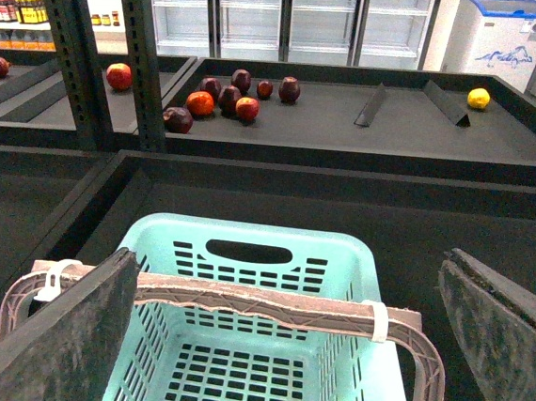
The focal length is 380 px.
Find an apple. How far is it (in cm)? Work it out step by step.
Pixel: (247, 105)
Endpoints: (247, 98), (247, 121)
Size in the image = 121 - 98 = 23 px
Physical size: about 7.3 cm
Distance = focal length * physical size / size in the image = 380 * 7.3 / 23 = 120.6 cm
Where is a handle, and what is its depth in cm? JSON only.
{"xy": [293, 311], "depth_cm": 22.2}
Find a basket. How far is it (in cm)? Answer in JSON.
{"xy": [182, 353], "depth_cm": 51.7}
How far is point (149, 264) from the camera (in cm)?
47.8
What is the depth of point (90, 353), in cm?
7.7
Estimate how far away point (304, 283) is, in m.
0.476
